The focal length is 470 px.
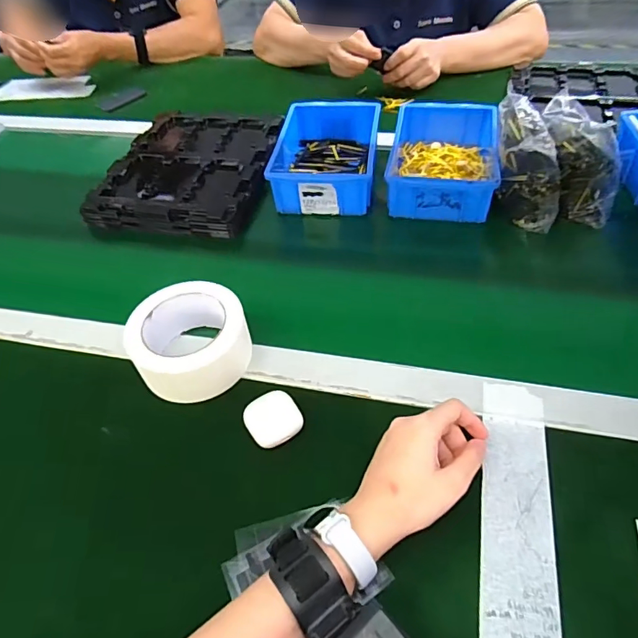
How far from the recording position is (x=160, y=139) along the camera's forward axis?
0.762 metres

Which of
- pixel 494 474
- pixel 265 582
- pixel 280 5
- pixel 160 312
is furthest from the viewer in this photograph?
pixel 280 5

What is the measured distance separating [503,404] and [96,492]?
1.197ft

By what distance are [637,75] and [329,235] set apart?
2.144ft

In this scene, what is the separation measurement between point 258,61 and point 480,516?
3.361 ft

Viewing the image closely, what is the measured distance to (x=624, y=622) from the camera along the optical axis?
1.033 feet

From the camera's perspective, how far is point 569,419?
418mm

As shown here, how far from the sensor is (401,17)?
100.1 cm

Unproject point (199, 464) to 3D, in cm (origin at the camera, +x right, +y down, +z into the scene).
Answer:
(-10.5, 12.8, 41.1)

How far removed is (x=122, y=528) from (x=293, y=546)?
16.0cm

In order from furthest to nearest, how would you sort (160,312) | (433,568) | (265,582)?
(160,312), (433,568), (265,582)

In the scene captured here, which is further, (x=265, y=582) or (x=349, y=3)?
(x=349, y=3)

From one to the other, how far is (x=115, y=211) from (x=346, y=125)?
36.9 cm

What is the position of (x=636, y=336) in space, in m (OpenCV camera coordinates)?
(0.553, 0.031, 0.820)

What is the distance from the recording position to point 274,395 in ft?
1.400

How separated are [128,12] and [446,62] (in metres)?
0.790

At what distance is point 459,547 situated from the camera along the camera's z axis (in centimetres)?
35.1

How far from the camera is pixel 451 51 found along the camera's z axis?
34.23 inches

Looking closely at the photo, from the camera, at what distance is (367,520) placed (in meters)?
0.327

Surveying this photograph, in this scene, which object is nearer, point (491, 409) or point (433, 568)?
point (433, 568)

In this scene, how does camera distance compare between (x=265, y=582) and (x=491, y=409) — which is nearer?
(x=265, y=582)

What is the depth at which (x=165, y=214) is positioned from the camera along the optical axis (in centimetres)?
63.2

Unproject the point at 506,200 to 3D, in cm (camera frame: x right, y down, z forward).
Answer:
(23.9, -15.1, 60.0)
